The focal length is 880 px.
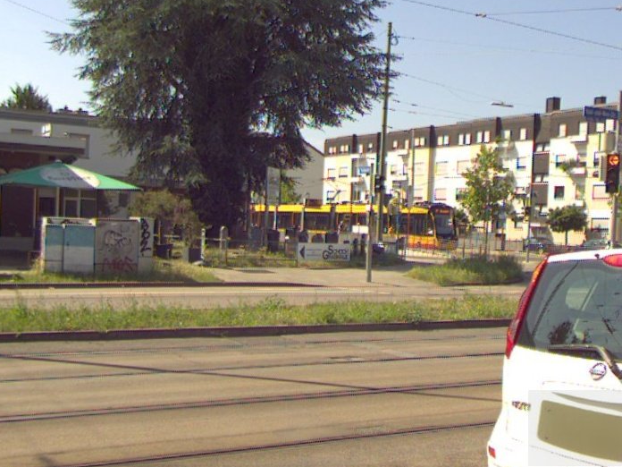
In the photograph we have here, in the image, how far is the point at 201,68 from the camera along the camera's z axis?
1418 inches

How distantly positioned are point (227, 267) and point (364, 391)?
1734 centimetres

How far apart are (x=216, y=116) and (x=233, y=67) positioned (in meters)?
2.12

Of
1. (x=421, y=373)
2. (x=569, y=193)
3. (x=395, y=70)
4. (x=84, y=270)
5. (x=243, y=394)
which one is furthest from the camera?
(x=569, y=193)

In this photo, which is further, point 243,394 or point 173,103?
point 173,103

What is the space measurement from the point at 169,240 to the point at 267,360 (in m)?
26.2

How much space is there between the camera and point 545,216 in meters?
77.2

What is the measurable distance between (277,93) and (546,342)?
106 ft

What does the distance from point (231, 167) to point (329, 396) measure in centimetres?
3150

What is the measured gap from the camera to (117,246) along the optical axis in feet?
75.3

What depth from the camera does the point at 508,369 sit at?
414 cm

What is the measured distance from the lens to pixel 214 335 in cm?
1129

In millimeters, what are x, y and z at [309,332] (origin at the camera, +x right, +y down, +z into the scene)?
(-33, 1300, 11969)

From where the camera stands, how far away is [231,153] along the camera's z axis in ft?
125

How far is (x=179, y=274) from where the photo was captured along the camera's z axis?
2294 centimetres

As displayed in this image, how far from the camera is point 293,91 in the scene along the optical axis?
35.5 meters

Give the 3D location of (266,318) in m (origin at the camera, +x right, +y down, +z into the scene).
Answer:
(-0.63, 1.13, 12.24)

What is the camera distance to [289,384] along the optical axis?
26.8 ft

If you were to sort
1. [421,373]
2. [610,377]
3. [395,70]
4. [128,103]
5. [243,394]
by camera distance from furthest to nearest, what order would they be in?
[395,70], [128,103], [421,373], [243,394], [610,377]

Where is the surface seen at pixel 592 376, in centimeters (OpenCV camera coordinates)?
(116, 57, 367)

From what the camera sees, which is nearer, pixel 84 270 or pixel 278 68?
pixel 84 270

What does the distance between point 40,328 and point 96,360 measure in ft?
5.84

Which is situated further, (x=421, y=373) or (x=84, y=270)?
(x=84, y=270)
